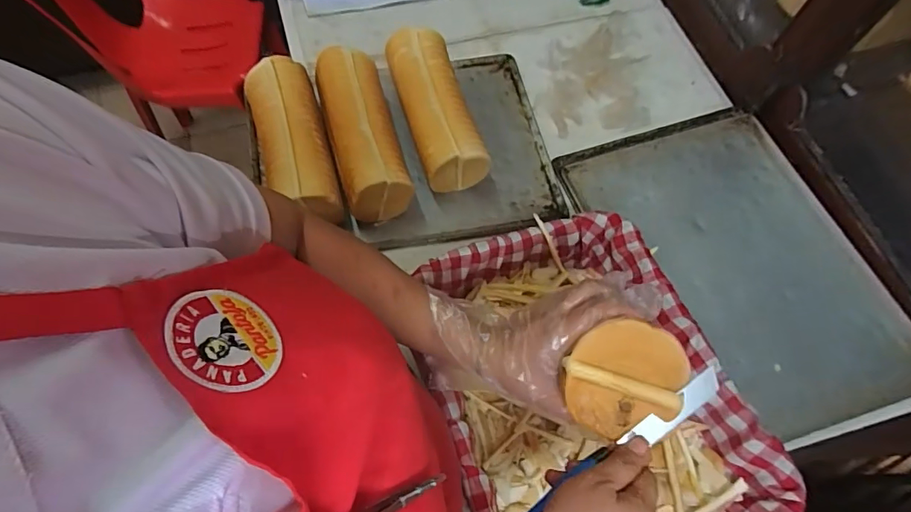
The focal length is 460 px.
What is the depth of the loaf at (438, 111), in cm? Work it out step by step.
Edge pixels: (407, 29), (466, 189)
Real size ~ 26.2 cm
Apparent size = sqrt((466 - 407)**2 + (189 - 29)**2) = 171 px
Depth = focal length * real size / apparent size = 460 * 26.2 / 171 = 70.5 cm
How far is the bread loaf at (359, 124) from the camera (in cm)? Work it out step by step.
Edge pixels: (335, 46), (389, 221)
Real size ~ 26.5 cm
Apparent size = sqrt((389 - 335)**2 + (221 - 46)**2) = 183 px
Depth = focal length * real size / apparent size = 460 * 26.5 / 183 = 66.6 cm
